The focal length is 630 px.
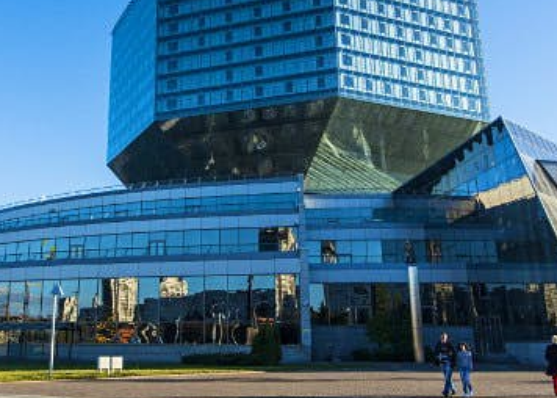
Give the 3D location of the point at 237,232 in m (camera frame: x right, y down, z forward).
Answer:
(-3.40, 2.71, 50.79)

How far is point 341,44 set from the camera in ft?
260

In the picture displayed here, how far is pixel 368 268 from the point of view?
52.9 m

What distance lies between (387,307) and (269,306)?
31.7 feet

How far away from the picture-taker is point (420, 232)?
58035 millimetres

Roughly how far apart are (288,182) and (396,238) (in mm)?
11226

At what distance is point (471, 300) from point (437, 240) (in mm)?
7040

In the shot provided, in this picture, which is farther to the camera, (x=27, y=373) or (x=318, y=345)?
(x=318, y=345)

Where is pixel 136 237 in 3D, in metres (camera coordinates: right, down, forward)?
(-11.94, 3.23, 52.13)

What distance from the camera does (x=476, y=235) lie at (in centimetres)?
5777

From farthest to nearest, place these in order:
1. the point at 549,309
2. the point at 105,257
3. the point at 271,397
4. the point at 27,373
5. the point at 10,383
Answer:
the point at 105,257
the point at 549,309
the point at 27,373
the point at 10,383
the point at 271,397

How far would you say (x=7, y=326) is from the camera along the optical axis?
49670 millimetres

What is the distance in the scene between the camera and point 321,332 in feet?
166

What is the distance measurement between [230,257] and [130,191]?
15.9m

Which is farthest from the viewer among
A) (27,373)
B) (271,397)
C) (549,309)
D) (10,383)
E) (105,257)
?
(105,257)

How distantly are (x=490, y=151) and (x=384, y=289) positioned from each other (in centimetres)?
1486

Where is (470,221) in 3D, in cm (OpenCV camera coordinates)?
(1723, 200, 5834)

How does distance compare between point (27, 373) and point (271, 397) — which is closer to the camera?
point (271, 397)

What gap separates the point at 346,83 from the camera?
77737mm

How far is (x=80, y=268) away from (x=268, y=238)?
15.2 metres

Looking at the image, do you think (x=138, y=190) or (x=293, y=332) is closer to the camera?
(x=293, y=332)

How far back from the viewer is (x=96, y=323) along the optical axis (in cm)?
4799

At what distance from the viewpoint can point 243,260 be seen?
47.7 metres
